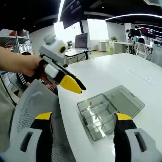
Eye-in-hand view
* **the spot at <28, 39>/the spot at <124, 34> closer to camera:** The spot at <28, 39>
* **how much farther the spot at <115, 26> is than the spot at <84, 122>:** 351 centimetres
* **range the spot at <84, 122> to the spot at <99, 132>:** 7 centimetres
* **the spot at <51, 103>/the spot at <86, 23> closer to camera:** The spot at <51, 103>
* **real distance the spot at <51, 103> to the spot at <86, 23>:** 499 centimetres
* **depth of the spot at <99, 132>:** 19 centimetres
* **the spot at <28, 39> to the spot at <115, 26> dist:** 567 centimetres
